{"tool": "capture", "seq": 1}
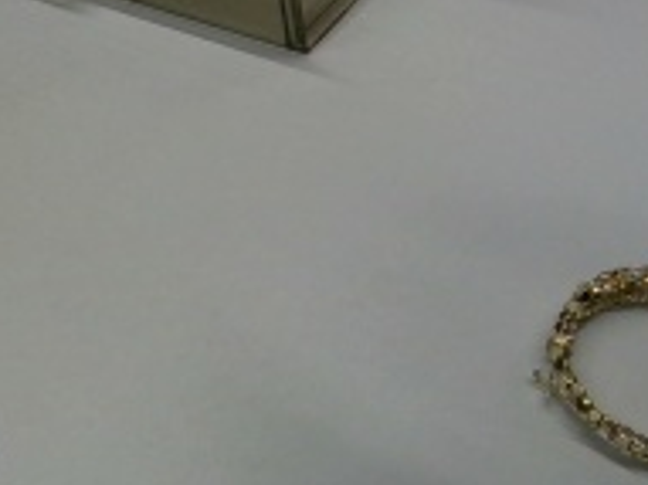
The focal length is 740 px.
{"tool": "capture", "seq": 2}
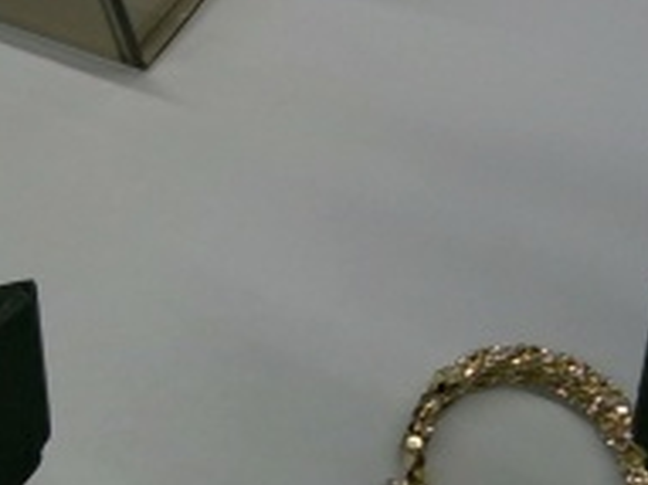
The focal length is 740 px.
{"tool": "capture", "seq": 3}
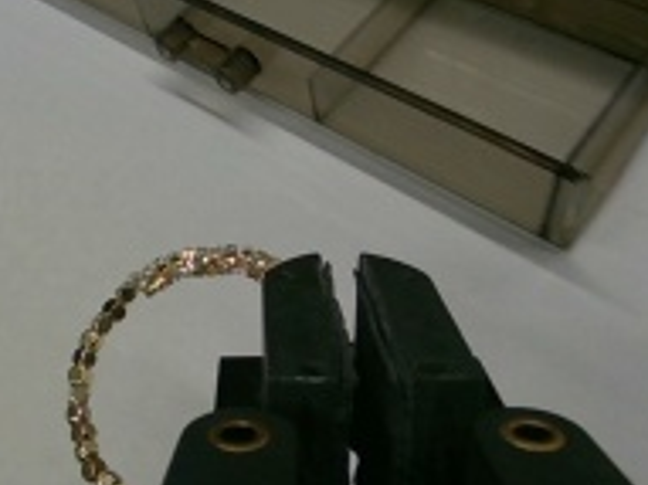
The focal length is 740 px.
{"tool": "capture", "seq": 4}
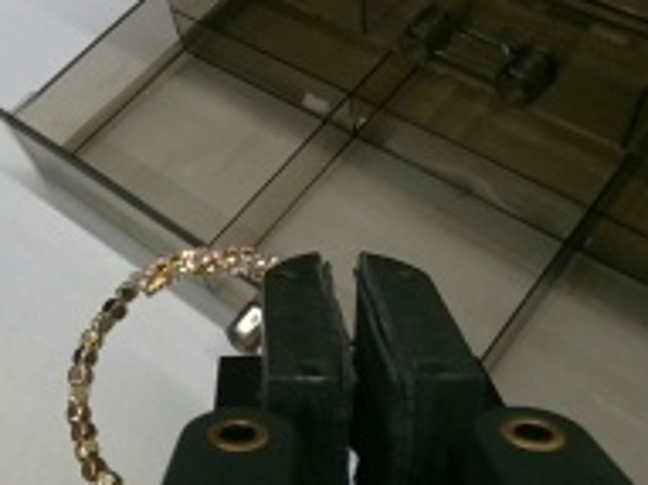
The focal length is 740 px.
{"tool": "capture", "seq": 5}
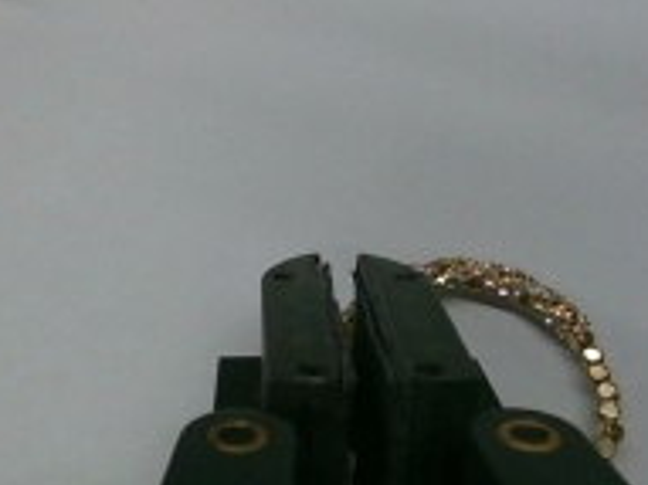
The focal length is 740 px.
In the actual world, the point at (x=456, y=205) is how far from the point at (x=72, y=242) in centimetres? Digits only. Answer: 6.7
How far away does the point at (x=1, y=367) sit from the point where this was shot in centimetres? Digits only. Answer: 11.6
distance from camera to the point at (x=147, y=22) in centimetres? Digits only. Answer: 15.2
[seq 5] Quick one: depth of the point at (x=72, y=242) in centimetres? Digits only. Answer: 12.7
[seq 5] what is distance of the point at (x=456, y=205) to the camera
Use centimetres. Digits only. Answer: 13.0
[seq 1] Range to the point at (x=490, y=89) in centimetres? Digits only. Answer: 22.3
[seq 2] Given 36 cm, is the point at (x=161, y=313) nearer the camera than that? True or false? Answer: true
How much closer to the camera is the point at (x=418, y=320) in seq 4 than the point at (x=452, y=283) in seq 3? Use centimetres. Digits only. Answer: 10.0
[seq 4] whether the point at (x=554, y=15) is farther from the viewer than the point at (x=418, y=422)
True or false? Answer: true
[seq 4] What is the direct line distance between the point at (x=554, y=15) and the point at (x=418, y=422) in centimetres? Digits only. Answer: 10.8
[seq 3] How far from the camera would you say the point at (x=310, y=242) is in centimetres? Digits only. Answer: 19.7
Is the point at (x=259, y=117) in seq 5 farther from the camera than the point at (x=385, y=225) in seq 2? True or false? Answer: false
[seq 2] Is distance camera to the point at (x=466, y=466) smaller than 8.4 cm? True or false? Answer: false
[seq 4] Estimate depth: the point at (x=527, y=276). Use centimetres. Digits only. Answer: 19.5
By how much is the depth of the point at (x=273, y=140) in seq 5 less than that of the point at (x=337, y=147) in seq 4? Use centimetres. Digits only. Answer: 8.4
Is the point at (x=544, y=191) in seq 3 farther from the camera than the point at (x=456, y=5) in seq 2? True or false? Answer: false
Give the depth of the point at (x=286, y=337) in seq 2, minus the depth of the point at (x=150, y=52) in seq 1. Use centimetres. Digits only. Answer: -9.6
